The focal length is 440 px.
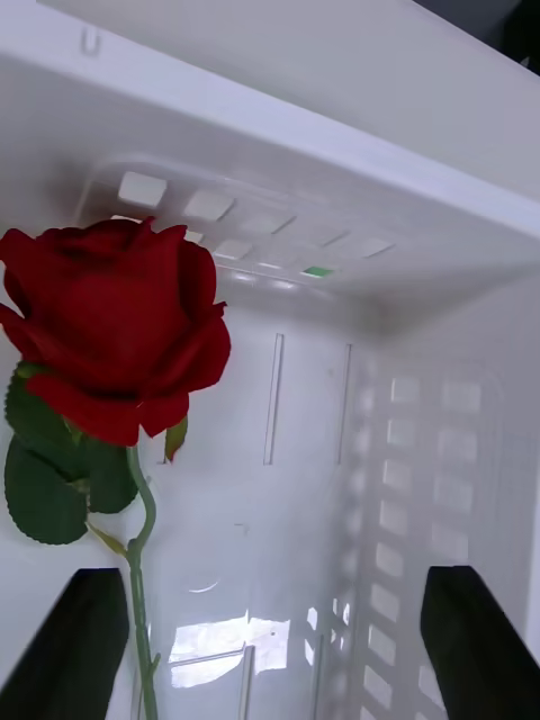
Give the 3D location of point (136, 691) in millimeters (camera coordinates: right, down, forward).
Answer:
(-64, 166, 219)

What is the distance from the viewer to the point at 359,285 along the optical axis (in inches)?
9.64

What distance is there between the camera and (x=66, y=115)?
121 millimetres

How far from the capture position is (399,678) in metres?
0.235

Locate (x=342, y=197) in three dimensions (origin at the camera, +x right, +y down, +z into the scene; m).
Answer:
(0.027, -0.056, 0.150)

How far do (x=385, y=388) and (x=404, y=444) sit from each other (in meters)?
0.036

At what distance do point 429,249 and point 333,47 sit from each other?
0.169m

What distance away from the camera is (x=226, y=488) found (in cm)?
24.0

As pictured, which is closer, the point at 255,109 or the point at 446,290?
the point at 255,109

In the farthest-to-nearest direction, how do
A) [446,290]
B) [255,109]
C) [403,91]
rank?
1. [403,91]
2. [446,290]
3. [255,109]

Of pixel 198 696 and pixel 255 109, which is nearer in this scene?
pixel 255 109

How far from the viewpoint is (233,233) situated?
18.8cm

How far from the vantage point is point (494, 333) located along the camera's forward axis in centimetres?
21.2

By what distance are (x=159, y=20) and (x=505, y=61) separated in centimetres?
26.8

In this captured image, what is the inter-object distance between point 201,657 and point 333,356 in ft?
0.594

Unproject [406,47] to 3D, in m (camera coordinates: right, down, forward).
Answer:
(0.096, -0.211, 0.294)

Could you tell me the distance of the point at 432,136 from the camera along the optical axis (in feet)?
0.999

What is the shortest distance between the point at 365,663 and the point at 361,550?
0.203 ft

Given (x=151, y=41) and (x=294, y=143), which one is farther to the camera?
(x=151, y=41)

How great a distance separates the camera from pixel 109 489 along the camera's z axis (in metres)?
0.194

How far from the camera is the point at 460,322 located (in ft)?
0.750

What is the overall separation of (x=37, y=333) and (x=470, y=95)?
342mm

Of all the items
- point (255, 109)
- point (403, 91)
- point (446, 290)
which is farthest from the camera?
point (403, 91)
